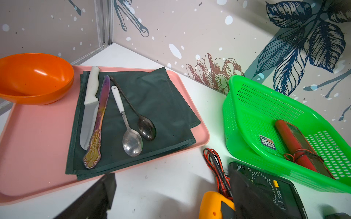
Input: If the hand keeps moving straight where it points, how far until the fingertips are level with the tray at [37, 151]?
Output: around 84 millimeters
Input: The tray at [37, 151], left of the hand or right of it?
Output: left
